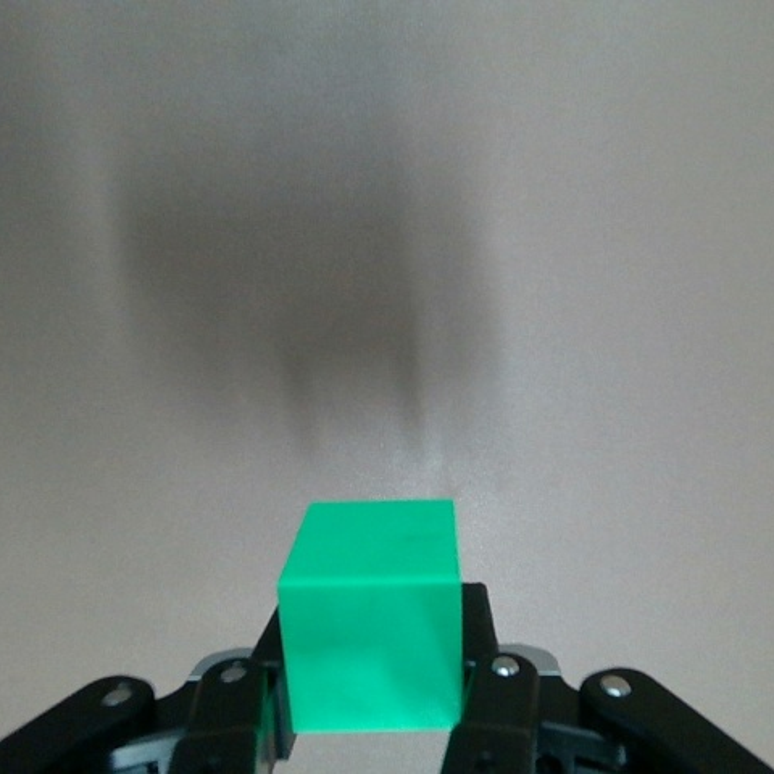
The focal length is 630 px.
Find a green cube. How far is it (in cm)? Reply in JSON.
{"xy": [370, 581], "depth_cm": 12.1}
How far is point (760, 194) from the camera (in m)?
0.249
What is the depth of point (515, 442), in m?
0.255
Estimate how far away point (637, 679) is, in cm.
10.7
